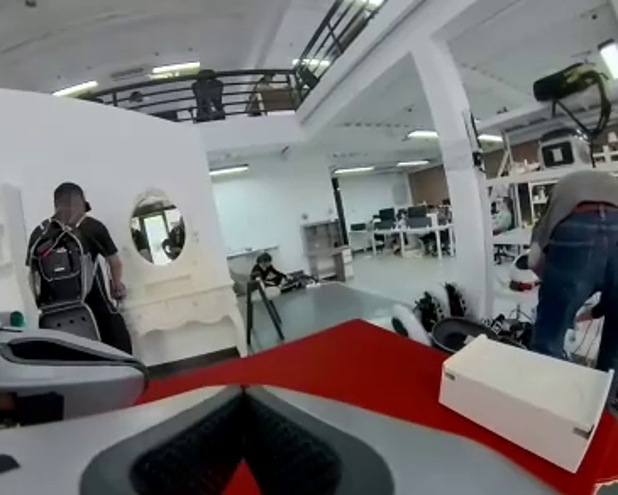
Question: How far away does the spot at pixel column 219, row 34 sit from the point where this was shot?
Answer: approx. 4767 millimetres

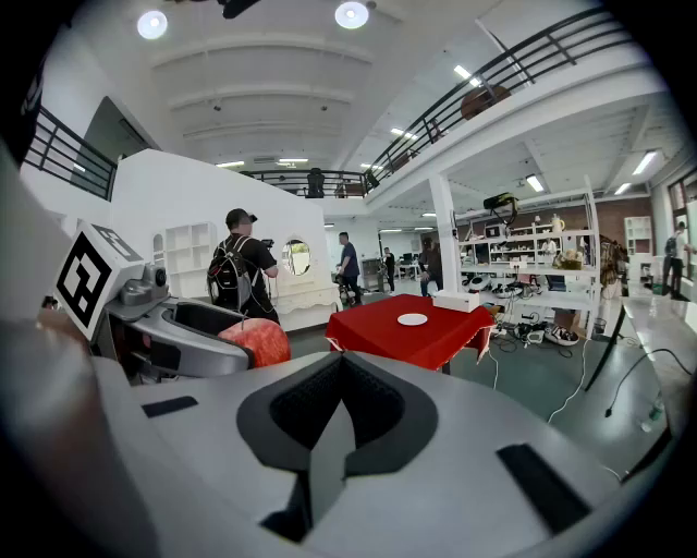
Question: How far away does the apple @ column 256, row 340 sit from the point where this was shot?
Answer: approx. 135 millimetres

